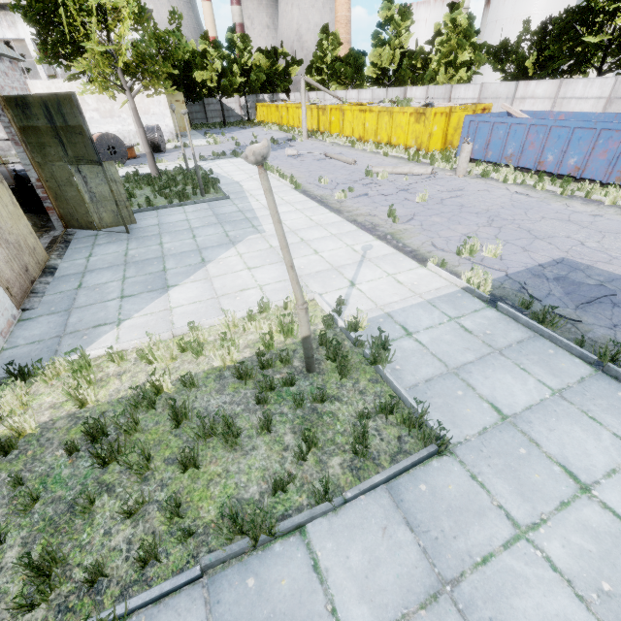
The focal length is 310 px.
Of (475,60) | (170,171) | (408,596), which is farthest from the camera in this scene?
(475,60)

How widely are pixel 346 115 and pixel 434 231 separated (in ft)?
74.8

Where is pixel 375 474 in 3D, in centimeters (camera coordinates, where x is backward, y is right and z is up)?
(-365, 76, -193)

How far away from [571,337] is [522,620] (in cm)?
454

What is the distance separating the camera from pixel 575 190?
475 inches

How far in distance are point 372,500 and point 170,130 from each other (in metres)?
36.9

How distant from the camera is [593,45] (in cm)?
1819

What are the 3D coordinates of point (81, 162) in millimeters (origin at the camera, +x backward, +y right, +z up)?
(-9234, -6825, 4401)

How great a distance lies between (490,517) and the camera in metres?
3.24

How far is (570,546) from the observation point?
9.88 ft

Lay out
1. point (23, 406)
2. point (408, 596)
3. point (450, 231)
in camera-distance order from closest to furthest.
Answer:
point (408, 596) → point (23, 406) → point (450, 231)

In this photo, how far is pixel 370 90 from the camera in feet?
113

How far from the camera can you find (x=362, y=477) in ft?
11.9

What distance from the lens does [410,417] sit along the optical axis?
4051 millimetres

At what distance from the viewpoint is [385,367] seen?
183 inches

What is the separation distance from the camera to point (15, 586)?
2934mm

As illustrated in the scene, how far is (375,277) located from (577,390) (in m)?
4.26

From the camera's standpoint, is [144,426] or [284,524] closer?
[284,524]

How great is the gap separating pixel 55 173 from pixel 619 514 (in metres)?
14.4

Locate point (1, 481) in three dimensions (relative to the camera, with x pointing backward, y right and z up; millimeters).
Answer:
(-3758, -3740, -2073)

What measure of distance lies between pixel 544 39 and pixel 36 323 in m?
34.2

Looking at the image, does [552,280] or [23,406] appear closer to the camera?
[23,406]
